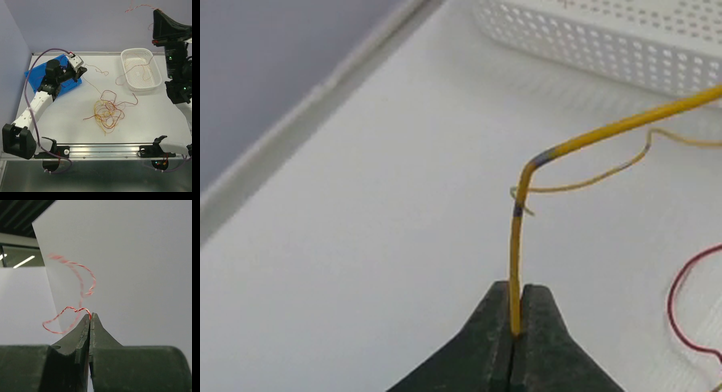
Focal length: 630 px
Q1. Nearer to camera: the spot at pixel (389, 176), or the spot at pixel (649, 211)?
A1. the spot at pixel (649, 211)

Q2. What's the z-distance of the spot at pixel (541, 174) from the camera?
A2. roughly 49.0 cm

Q3. Please report the distance between the lens and the spot at pixel (233, 285).
A3. roughly 51.0 cm

Q4. depth check: the spot at pixel (409, 42) vs the spot at pixel (693, 351), which is farther
A4. the spot at pixel (409, 42)

Q5. Estimate how far from the lens the spot at pixel (656, 105) is.
A5. roughly 49.6 cm

